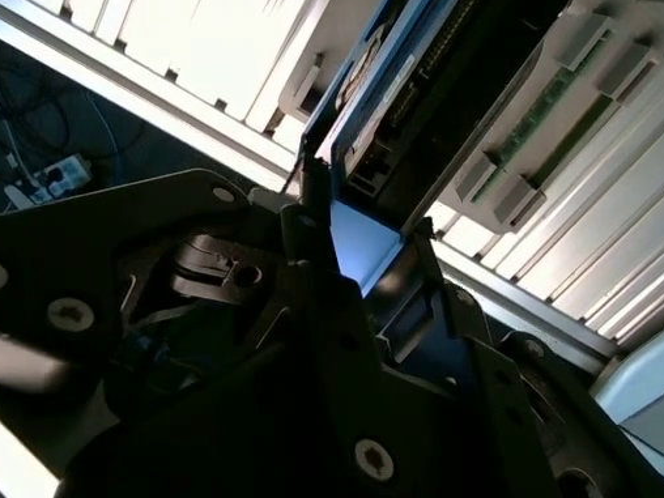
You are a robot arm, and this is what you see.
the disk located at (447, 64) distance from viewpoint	0.129 metres
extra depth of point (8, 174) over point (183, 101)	0.892 metres
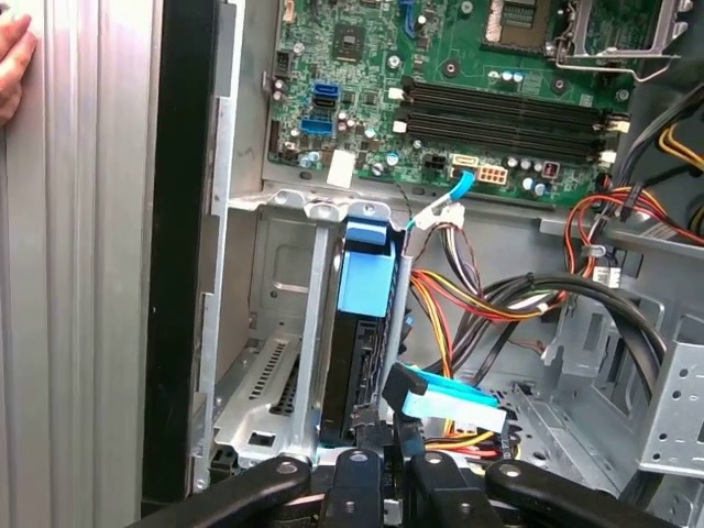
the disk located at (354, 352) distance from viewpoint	0.196 metres
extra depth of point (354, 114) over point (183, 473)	0.115 metres
